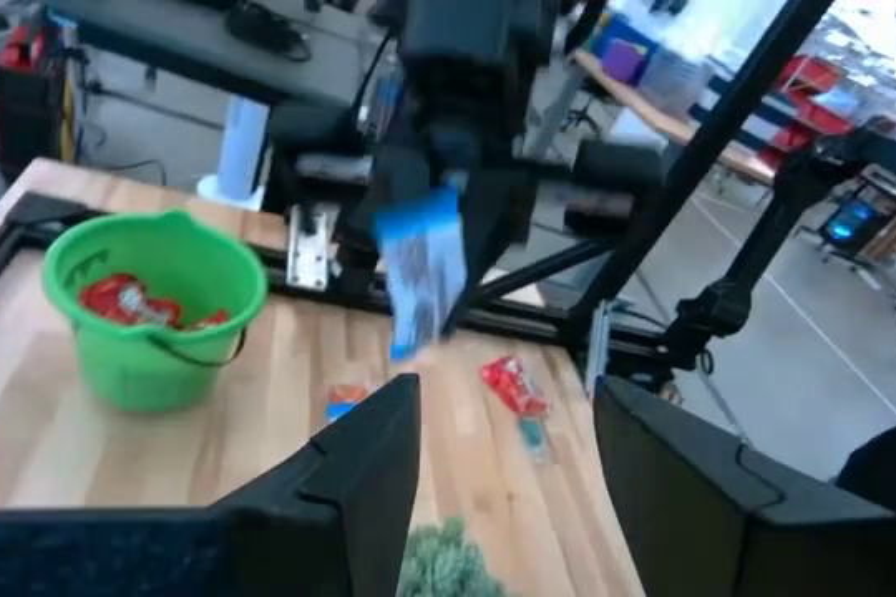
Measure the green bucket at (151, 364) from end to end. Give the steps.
True span ≈ 18.1 cm
Edge pixels: (125, 214), (204, 395)
Span in pixels = √((204 - 125)² + (395 - 214)²) = 197 px
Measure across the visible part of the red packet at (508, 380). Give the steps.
True span ≈ 9.0 cm
Edge pixels: (495, 360), (531, 416)
Span in pixels = √((531 - 495)² + (416 - 360)²) = 67 px
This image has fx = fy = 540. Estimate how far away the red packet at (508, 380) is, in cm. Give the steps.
Depth = focal length × true span / span in pixels = 540 × 9.0 / 67 = 72.5 cm
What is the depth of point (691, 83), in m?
2.230
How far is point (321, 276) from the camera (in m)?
0.719
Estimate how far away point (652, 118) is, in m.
2.146
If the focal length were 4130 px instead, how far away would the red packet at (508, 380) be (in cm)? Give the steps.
Depth = focal length × true span / span in pixels = 4130 × 9.0 / 67 = 554.8 cm
